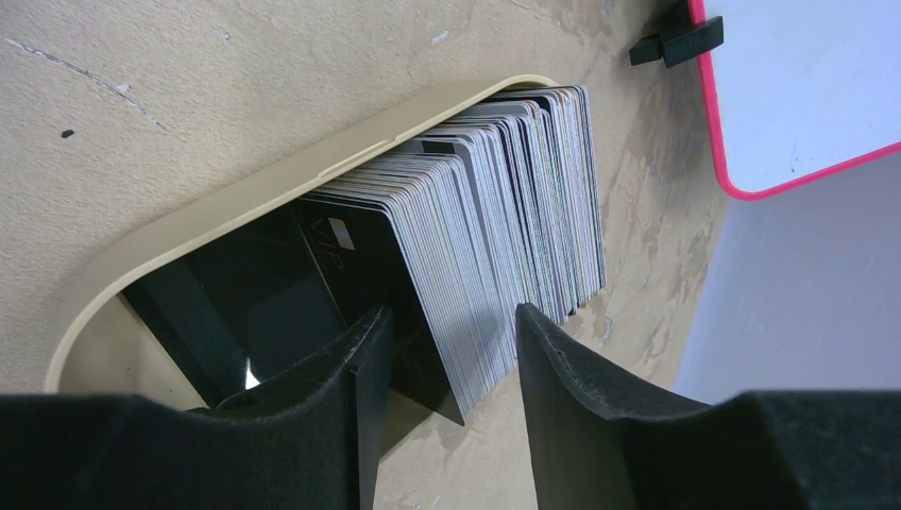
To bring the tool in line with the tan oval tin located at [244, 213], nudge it left.
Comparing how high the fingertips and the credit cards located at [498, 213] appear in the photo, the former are lower.
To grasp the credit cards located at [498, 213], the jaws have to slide right.
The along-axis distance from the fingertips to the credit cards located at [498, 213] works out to 1.8 centimeters.
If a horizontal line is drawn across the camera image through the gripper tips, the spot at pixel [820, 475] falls below it.
